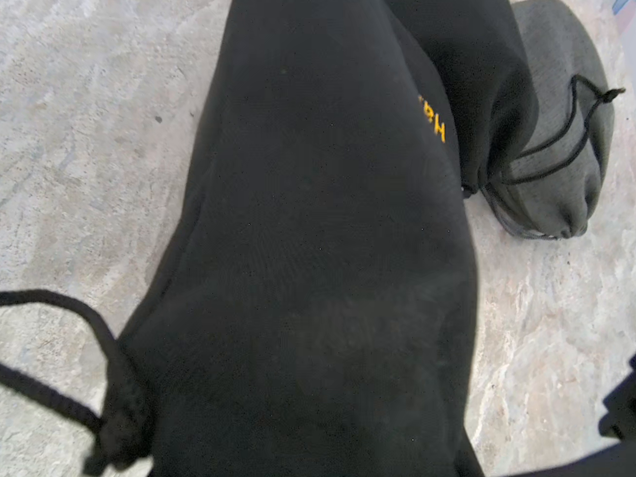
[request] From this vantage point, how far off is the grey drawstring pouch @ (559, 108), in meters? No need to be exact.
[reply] 0.33 m
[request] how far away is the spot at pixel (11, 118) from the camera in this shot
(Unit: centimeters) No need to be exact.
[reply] 17 cm
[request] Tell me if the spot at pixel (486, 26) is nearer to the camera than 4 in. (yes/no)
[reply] no
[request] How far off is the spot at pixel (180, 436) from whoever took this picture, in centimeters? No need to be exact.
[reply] 7 cm
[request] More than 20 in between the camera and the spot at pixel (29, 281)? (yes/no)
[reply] no
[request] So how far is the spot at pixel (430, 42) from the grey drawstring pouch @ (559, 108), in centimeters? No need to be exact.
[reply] 18 cm
